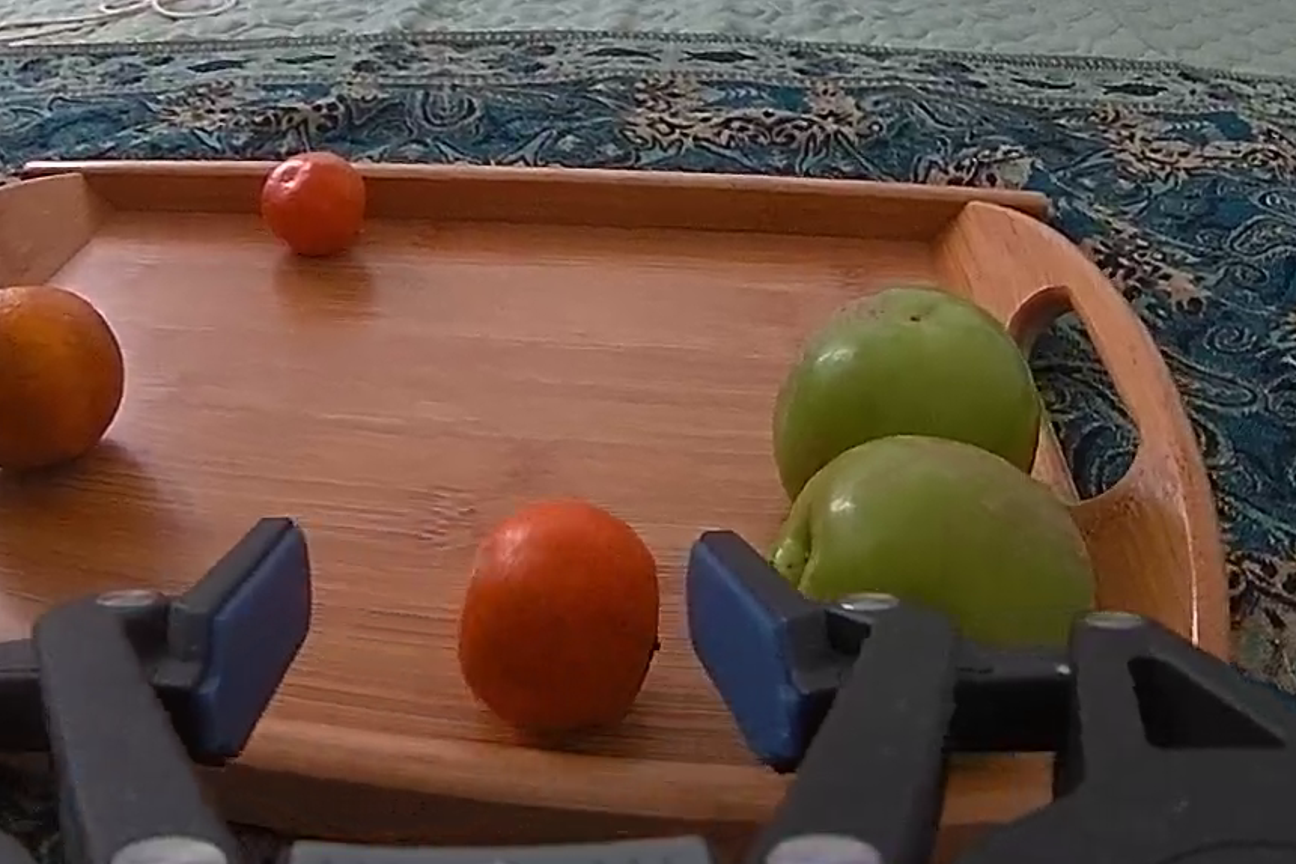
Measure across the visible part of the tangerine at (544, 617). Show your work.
Real size ~ 3.4 cm
Endpoints: (461, 617), (657, 617)
Size in the image = 657 - 461 = 196 px
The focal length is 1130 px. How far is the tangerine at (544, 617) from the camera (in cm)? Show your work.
Depth = focal length * real size / size in the image = 1130 * 3.4 / 196 = 19.6 cm
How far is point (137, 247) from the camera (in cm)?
38.7
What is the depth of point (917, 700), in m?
0.076
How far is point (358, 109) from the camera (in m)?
0.508
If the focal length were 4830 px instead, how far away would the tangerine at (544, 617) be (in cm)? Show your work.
Depth = focal length * real size / size in the image = 4830 * 3.4 / 196 = 83.8 cm
